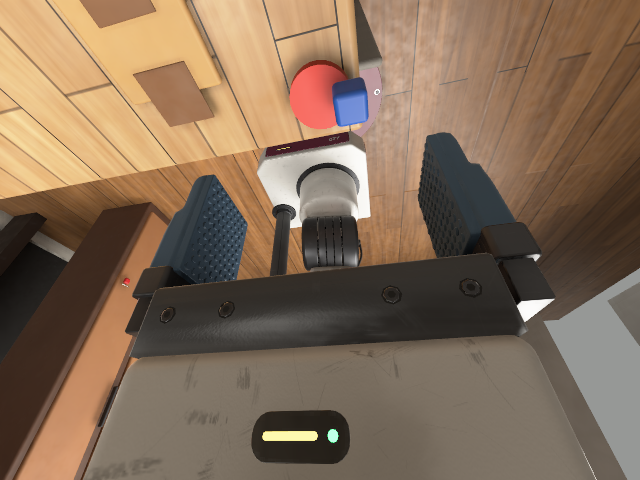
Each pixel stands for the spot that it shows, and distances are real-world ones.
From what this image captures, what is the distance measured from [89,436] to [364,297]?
1.924m

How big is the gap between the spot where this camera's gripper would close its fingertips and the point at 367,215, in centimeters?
87.7

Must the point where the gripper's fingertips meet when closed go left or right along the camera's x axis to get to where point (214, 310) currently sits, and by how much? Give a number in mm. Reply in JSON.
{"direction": "left", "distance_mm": 29}

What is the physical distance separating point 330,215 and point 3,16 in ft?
2.112

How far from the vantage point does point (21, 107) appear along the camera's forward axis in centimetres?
43.6

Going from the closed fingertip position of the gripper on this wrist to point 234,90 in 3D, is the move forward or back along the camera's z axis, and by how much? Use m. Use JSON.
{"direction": "forward", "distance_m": 0.289}

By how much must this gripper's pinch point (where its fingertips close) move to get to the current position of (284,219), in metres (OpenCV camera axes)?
(-0.127, -0.046, 0.784)

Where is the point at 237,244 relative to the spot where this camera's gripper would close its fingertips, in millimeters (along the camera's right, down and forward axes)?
(-44, 29, 5)

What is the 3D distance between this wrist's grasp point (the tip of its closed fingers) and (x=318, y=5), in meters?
0.346

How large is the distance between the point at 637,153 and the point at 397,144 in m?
1.502

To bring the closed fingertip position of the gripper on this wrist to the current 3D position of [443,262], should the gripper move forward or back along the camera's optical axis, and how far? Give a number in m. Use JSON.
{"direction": "back", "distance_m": 0.064}

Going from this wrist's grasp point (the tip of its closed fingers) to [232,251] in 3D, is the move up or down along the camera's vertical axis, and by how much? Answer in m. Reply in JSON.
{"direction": "down", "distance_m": 0.032}

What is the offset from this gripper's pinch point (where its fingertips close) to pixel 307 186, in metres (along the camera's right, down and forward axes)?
(-0.039, -0.137, 0.658)

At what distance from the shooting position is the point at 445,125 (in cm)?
143.0

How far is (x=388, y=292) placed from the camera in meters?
0.062

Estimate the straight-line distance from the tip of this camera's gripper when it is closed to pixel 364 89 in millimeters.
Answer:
301

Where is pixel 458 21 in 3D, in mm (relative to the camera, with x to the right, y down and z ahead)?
(573, -903, 1065)

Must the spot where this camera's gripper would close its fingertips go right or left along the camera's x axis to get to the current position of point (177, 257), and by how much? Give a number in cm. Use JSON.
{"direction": "left", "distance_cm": 5.3}

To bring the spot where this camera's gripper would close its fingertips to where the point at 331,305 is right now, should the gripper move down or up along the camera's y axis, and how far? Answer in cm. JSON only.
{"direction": "down", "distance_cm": 4.3}

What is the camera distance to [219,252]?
116mm
